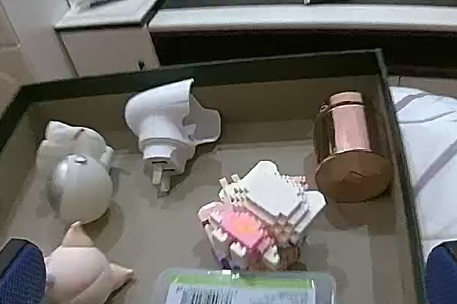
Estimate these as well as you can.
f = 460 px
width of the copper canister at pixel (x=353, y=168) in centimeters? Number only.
4.2

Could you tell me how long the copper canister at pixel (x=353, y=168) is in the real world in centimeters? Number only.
6.7

